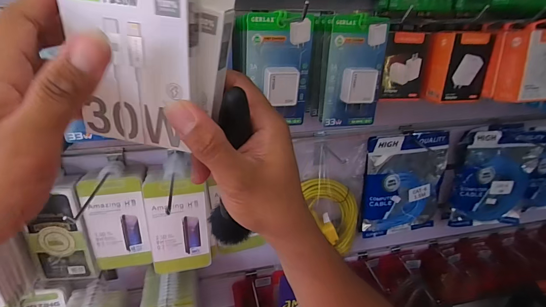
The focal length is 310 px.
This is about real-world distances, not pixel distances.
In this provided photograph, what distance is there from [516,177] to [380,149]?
309 millimetres

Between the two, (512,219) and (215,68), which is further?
(512,219)

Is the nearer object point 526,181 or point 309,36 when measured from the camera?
point 309,36

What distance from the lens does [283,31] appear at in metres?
0.380

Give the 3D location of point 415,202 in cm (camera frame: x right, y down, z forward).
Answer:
(29.9, 10.2, 65.5)

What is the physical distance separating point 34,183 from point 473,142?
70.4 centimetres

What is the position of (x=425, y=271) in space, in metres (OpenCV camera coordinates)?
(0.361, 0.278, 0.738)

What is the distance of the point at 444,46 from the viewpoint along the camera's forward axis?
445mm

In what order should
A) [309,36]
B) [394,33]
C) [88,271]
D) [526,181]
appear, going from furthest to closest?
[526,181] > [88,271] > [394,33] > [309,36]

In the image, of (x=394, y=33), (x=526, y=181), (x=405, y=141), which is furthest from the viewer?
(x=526, y=181)

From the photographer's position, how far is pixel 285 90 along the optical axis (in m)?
0.399

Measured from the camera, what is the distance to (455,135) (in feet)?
2.054

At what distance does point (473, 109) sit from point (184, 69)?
0.575 m

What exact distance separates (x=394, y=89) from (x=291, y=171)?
32.1 cm

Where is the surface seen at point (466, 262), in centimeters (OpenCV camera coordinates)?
(48.5, 27.3, 78.1)

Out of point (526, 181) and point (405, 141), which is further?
point (526, 181)

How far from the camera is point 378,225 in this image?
0.667 m

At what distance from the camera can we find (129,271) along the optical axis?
0.621 metres

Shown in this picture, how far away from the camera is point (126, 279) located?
614mm

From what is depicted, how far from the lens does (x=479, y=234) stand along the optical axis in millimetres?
792

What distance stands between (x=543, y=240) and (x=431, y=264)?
31.1 cm

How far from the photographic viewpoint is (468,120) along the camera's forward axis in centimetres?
59.6

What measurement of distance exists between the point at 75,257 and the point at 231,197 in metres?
0.425
